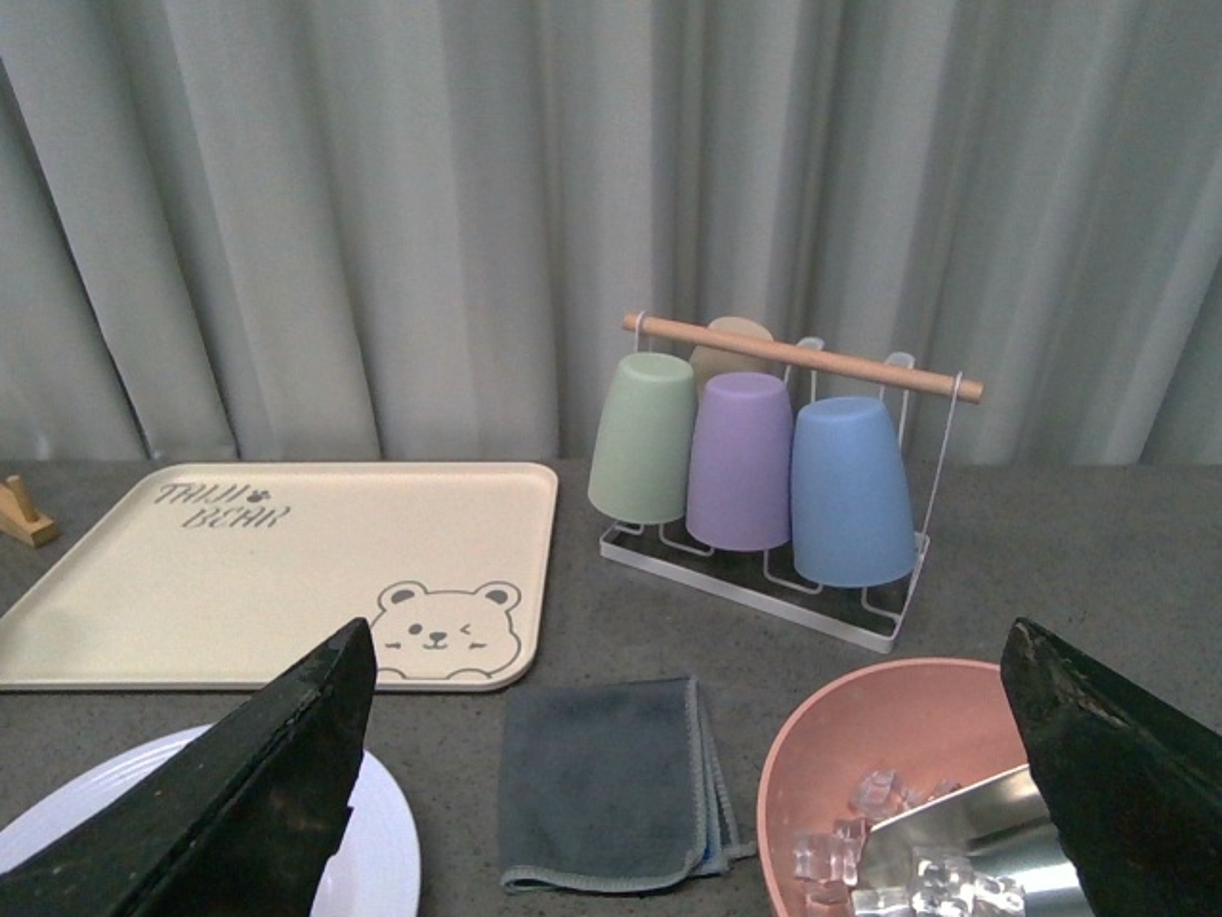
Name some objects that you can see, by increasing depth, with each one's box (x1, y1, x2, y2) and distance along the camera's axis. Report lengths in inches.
- clear ice cube: [794, 833, 850, 883]; 13.6 in
- clear ice cube: [832, 818, 869, 888]; 14.1 in
- white plate: [0, 726, 420, 917]; 14.1 in
- clear ice cube: [850, 770, 909, 823]; 14.7 in
- pink bowl: [756, 659, 1025, 917]; 14.9 in
- dark gray cloth: [498, 678, 754, 892]; 16.5 in
- blue cup: [790, 397, 916, 588]; 18.5 in
- purple cup: [685, 373, 794, 552]; 19.7 in
- green cup: [588, 352, 697, 523]; 21.0 in
- cup drying rack: [600, 313, 983, 653]; 21.0 in
- beige cup: [689, 317, 773, 397]; 21.7 in
- cream bear tray: [0, 462, 558, 692]; 23.7 in
- wooden stand: [0, 476, 59, 548]; 24.7 in

